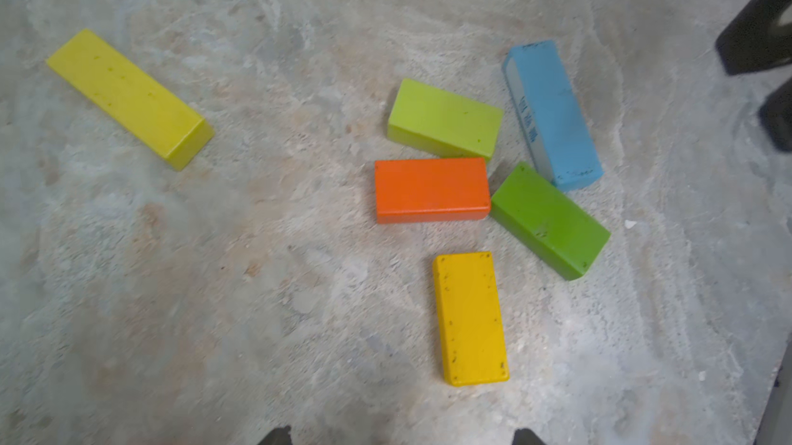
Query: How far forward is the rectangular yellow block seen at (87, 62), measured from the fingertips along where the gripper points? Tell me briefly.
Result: About 13.1 cm.
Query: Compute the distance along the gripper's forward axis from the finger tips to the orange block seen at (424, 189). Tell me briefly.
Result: 9.8 cm in the pointing direction.
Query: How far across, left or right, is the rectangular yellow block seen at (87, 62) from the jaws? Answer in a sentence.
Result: It's 16.5 cm left.
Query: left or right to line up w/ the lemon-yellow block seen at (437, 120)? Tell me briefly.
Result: Easy: right.
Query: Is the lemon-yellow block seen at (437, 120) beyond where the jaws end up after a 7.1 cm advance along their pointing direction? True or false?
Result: true
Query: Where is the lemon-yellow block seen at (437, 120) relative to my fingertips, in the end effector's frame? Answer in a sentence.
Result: The TCP reaches the lemon-yellow block seen at (437, 120) after a tool-frame translation of 1.8 cm right, 7.3 cm up and 12.3 cm forward.
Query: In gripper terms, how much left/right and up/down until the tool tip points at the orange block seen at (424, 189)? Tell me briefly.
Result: 1.0 cm right and 4.4 cm up, then it's aligned.
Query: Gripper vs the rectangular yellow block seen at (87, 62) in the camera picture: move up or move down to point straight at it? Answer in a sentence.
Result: Move up in the image.
